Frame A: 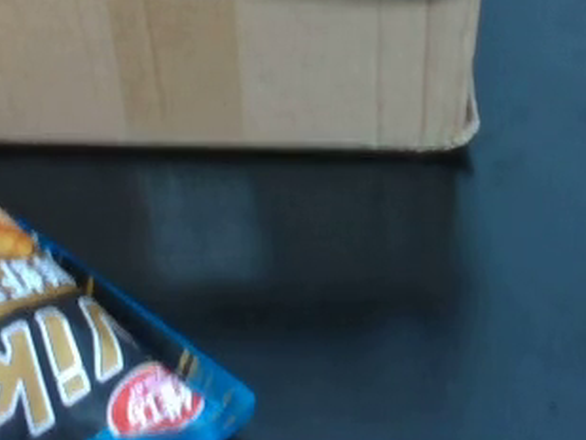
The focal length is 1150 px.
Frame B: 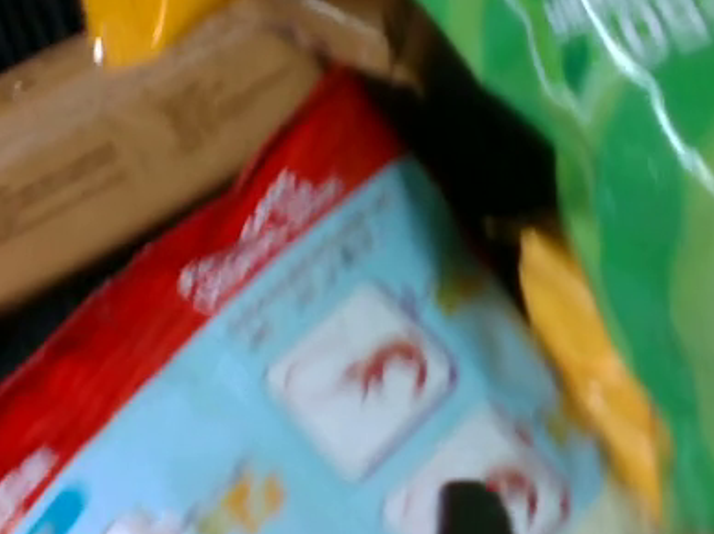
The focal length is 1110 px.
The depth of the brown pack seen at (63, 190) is 28.2 centimeters.
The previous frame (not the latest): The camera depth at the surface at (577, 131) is 53.2 centimeters.
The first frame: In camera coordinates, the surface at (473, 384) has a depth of 42.7 centimeters.
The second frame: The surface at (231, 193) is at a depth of 27.0 centimeters.
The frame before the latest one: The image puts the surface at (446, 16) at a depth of 45.8 centimeters.
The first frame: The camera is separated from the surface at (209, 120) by 51.6 centimeters.
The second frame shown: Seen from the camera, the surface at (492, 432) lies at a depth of 25.4 centimeters.
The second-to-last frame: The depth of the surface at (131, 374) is 39.8 centimeters.
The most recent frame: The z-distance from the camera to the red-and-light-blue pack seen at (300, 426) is 24.9 centimeters.
